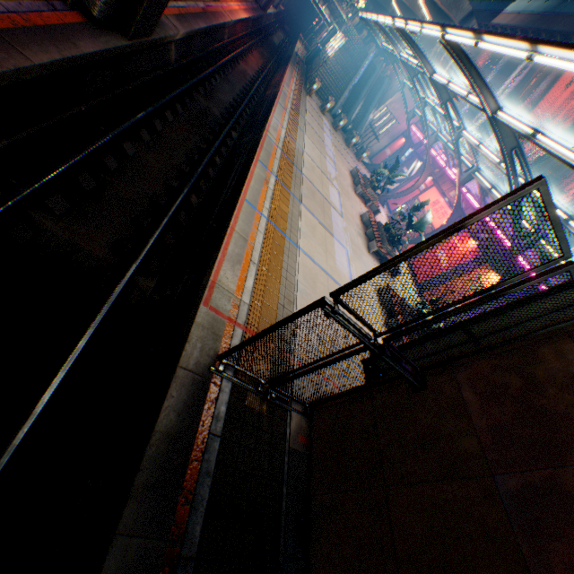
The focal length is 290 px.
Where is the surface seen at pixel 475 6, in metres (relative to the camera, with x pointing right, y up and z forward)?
(20.76, 30.82, 31.56)

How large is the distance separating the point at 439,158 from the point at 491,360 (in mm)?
27716

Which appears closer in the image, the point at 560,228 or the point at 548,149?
the point at 560,228

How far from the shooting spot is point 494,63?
29.1 metres

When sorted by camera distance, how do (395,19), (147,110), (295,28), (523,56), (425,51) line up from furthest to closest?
(295,28) → (425,51) → (395,19) → (147,110) → (523,56)

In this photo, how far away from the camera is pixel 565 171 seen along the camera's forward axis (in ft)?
146

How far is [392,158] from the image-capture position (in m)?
34.1

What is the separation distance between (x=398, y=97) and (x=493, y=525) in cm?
4069

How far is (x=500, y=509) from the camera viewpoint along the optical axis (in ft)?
11.1

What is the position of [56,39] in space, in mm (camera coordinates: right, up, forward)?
(-4719, 5086, 5887)

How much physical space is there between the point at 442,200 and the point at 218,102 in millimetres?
19321

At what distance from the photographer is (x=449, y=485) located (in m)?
3.82

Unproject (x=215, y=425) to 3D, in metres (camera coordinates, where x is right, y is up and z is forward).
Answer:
(-1.11, -2.16, 4.47)

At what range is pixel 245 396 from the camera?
5.15 m

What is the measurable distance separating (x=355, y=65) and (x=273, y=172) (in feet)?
106

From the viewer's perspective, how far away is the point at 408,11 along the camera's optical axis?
131ft

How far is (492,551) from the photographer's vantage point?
3.23 metres

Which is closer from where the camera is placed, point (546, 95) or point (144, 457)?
point (144, 457)

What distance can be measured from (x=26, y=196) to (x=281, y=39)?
47.9 meters

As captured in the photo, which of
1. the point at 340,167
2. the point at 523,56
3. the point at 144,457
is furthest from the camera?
the point at 340,167

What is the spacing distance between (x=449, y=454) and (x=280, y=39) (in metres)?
50.4

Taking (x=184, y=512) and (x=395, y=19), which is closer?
(x=184, y=512)

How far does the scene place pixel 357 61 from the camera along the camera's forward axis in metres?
33.7
